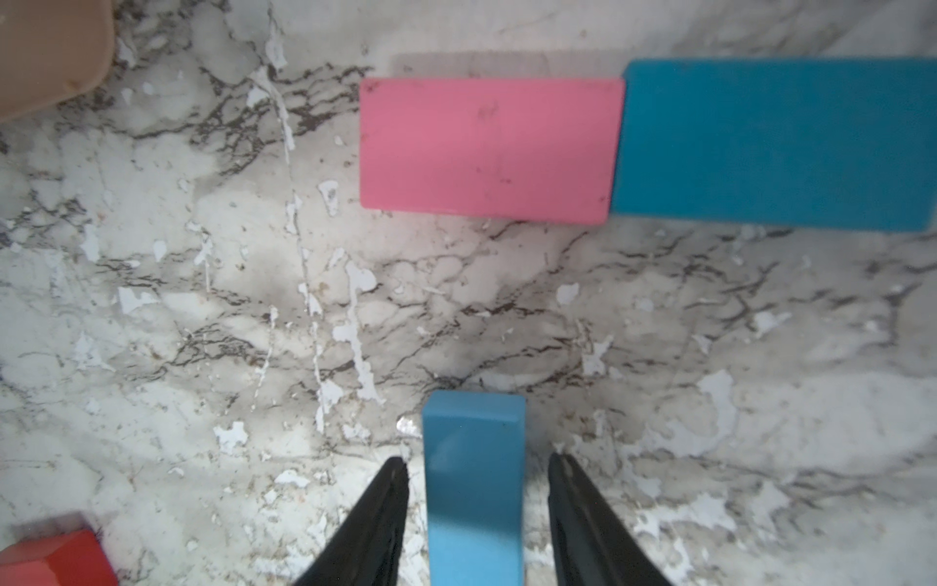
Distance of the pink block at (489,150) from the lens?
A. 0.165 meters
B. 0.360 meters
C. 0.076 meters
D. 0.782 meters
C.
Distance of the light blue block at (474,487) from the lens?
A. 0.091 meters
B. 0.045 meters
A.
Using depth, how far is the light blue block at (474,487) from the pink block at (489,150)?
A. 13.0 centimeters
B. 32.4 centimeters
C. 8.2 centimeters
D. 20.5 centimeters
C.
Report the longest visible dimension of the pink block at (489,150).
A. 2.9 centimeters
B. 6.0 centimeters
B.
